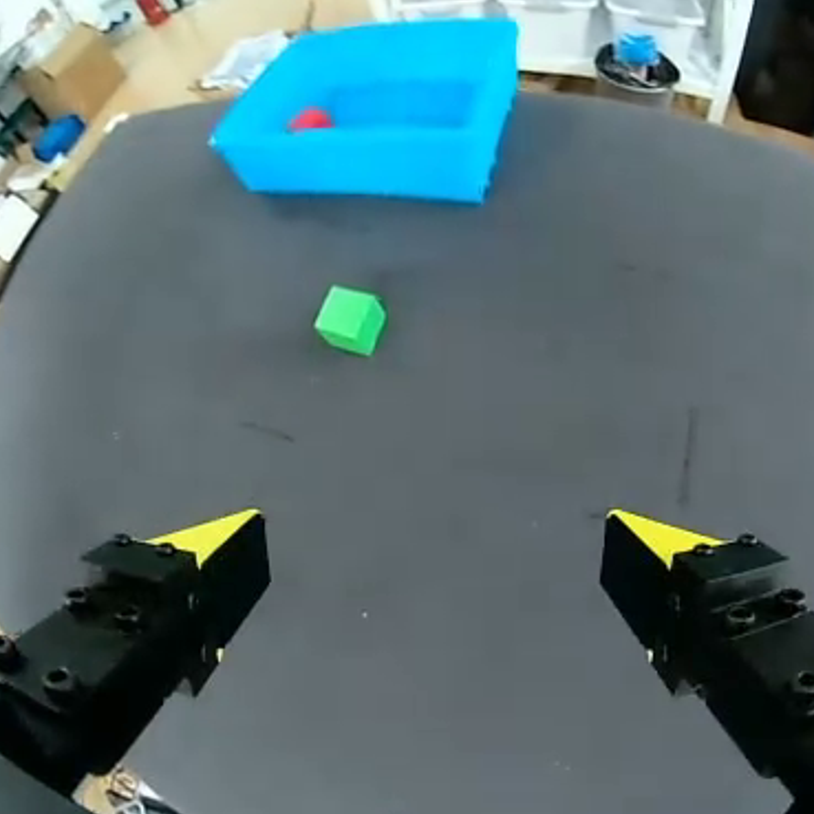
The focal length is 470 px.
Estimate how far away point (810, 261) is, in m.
0.27
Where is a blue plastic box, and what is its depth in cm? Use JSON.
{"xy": [415, 95], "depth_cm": 38.9}
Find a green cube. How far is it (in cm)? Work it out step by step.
Location: (351, 320)
Edges: (321, 310), (382, 330)
Size in pixels = sqrt((382 - 321)^2 + (330 - 310)^2) = 64 px
True size ≈ 4.0 cm
Distance = focal length * true size / size in pixels = 470 * 4.0 / 64 = 29.4 cm
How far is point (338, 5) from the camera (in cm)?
185.6
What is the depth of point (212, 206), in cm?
38.5
